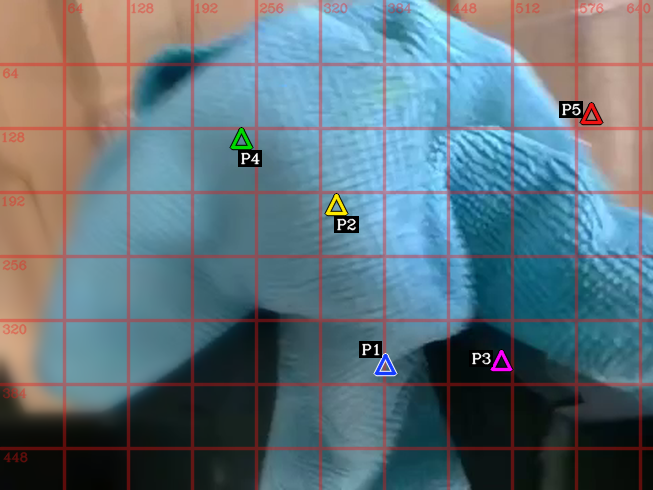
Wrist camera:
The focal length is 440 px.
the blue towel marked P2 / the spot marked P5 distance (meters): 0.119
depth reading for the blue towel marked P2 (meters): 0.075
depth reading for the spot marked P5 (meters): 0.149
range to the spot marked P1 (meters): 0.087
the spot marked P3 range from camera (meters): 0.075
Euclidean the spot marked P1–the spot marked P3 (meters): 0.022
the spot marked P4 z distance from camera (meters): 0.080
